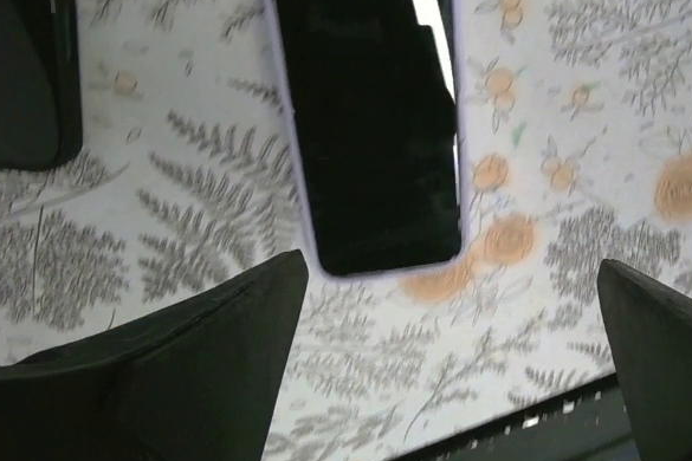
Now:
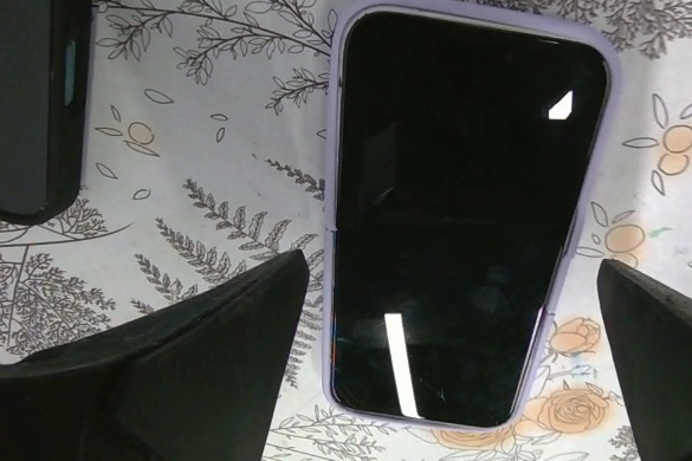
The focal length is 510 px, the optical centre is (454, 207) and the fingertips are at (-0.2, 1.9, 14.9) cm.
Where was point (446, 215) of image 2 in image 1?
[370, 81]
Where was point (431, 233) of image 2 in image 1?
[362, 99]
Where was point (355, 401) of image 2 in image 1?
[340, 268]
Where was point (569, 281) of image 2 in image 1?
[470, 125]
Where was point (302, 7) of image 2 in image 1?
out of view
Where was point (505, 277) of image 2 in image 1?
[424, 128]
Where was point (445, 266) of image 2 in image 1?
[379, 124]
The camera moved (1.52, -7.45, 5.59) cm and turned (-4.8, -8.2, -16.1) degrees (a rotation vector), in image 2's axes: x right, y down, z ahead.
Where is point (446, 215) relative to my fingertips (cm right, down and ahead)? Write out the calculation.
Same point in image 1: (370, 81)
Lens distortion: small
Without the rotation = (370, 81) rotated by (4.8, 8.2, 16.1) degrees = (486, 28)
Shift in y = 28 - 215 = -187 px
Pixels from centre = 28 - 207 = -179 px
Depth = (focal length * move down - pixels from centre * move ahead) / shift = (510 * (-7.45) - (-179) * 5.59) / (-187) = (-3799.5 - (-1000.61)) / (-187) = -2798.89 / (-187) = 15.0 cm
Right of the camera = (x - centre x) * depth / focal length = (446 - 454) * 15.0 / 510 = -0.2 cm
Down from the camera = (y - centre y) * depth / focal length = (215 - 207) * 15.0 / 510 = 0.2 cm
From the fingertips = (right, down, depth) - fingertips = (-0.2, 0.2, 15.0) - (-0.2, 1.9, 14.9) = (0.0, -1.7, 0.1) cm
Between the fingers? maybe
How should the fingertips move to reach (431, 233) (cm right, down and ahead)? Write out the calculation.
Same point in image 1: (362, 99)
Lens distortion: small
Without the rotation = (362, 99) rotated by (4.8, 8.2, 16.1) degrees = (474, 44)
Shift in y = 44 - 233 = -189 px
Pixels from centre = 44 - 207 = -163 px
Depth = (focal length * move down - pixels from centre * move ahead) / shift = (510 * (-7.45) - (-163) * 5.59) / (-189) = (-3799.5 - (-911.17)) / (-189) = -2888.33 / (-189) = 15.3 cm
Right of the camera = (x - centre x) * depth / focal length = (431 - 454) * 15.3 / 510 = -0.7 cm
Down from the camera = (y - centre y) * depth / focal length = (233 - 207) * 15.3 / 510 = 0.8 cm
From the fingertips = (right, down, depth) - fingertips = (-0.7, 0.8, 15.3) - (-0.2, 1.9, 14.9) = (-0.5, -1.1, 0.4) cm
Between the fingers? maybe
